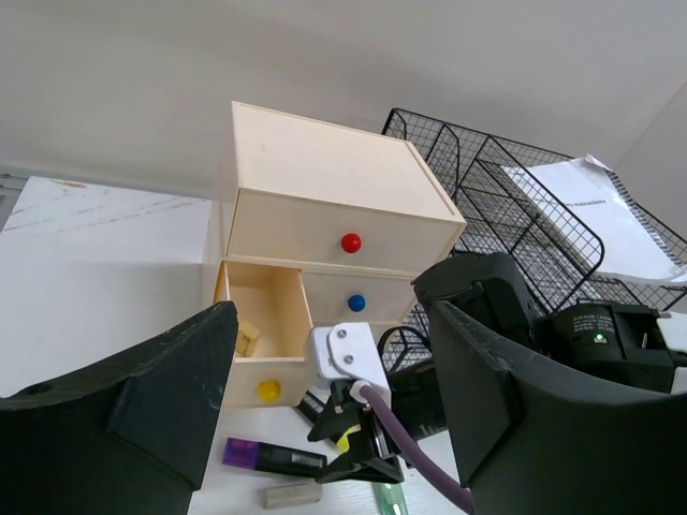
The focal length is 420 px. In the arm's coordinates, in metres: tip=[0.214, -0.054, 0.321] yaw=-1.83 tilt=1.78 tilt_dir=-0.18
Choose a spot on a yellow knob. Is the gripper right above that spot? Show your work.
Yellow knob: pixel (268, 388)
Spot straight below the gripper: below the picture
Offset right in the picture ≈ 0.007 m
Offset up in the picture ≈ 0.101 m
Picture right, in the arm's axes = (cos(yaw), sin(yaw)) = (cos(-1.83), sin(-1.83)) = (-0.256, -0.967)
Picture up, in the arm's axes = (-sin(yaw), cos(yaw)) = (0.967, -0.256)
Move = offset right * picture right + offset up * picture up = 0.007 * (-0.256, -0.967) + 0.101 * (0.967, -0.256) = (0.096, -0.033) m
New position = tip + move = (0.214, -0.054) + (0.096, -0.033) = (0.310, -0.087) m
Distance to move = sqrt(0.096^2 + (-0.033)^2) = 0.102 m
Lined up (within 0.02 m)? 0.102 >= 0.02, so no
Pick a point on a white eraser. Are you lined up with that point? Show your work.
White eraser: pixel (296, 494)
Spot straight below the gripper: below the picture
Offset right in the picture ≈ 0.065 m
Offset up in the picture ≈ 0.072 m
Picture right, in the arm's axes = (cos(yaw), sin(yaw)) = (cos(-1.83), sin(-1.83)) = (-0.256, -0.967)
Picture up, in the arm's axes = (-sin(yaw), cos(yaw)) = (0.967, -0.256)
Move = offset right * picture right + offset up * picture up = 0.065 * (-0.256, -0.967) + 0.072 * (0.967, -0.256) = (0.053, -0.081) m
New position = tip + move = (0.214, -0.054) + (0.053, -0.081) = (0.267, -0.135) m
Distance to move = sqrt(0.053^2 + (-0.081)^2) = 0.097 m
Lined up (within 0.02 m)? 0.097 >= 0.02, so no
